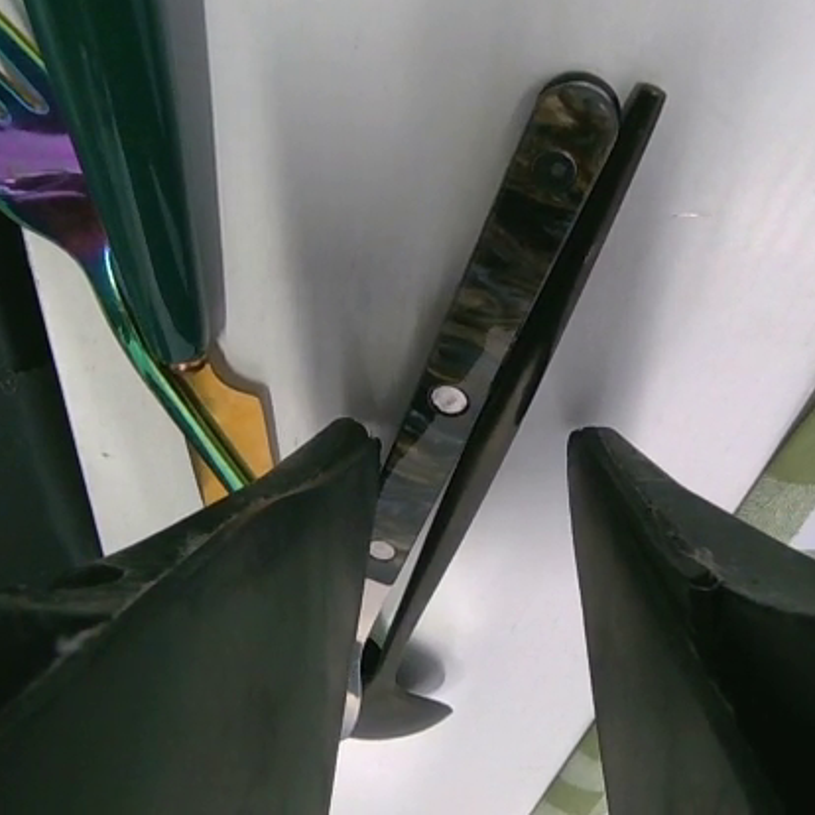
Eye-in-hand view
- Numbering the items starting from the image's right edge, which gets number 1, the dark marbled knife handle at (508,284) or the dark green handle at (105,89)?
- The dark marbled knife handle
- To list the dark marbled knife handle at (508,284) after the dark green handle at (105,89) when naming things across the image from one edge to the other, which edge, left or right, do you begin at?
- Left
